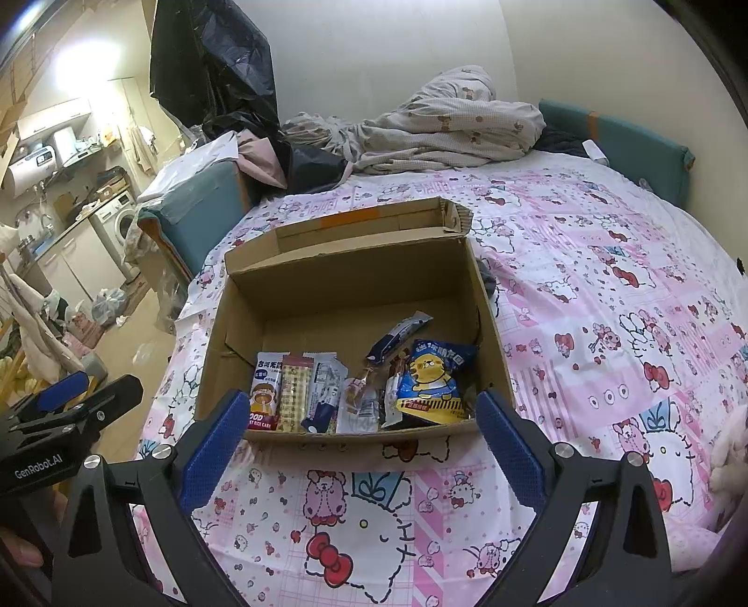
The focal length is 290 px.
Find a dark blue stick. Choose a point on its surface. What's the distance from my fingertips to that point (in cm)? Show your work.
Where the fingertips would meet: pixel (364, 390), depth ≈ 12.9 cm
Dark blue stick: pixel (398, 334), depth ≈ 32.5 cm
Ahead = object depth - fingertip depth = 32.5 - 12.9 = 19.6 cm
Right of the fingertips ≈ 3.9 cm
Down from the fingertips ≈ -1.0 cm
Straight-line distance = √(ahead² + right² + down²) = √(19.6² + 3.9² + (-1.0)²) = 20.0 cm
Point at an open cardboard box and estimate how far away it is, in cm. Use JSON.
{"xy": [346, 280], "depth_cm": 33.6}
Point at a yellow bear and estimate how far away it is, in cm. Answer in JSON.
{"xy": [433, 381], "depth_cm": 26.7}
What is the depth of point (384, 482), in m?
0.245
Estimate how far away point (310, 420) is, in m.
0.283
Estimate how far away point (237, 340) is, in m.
0.322
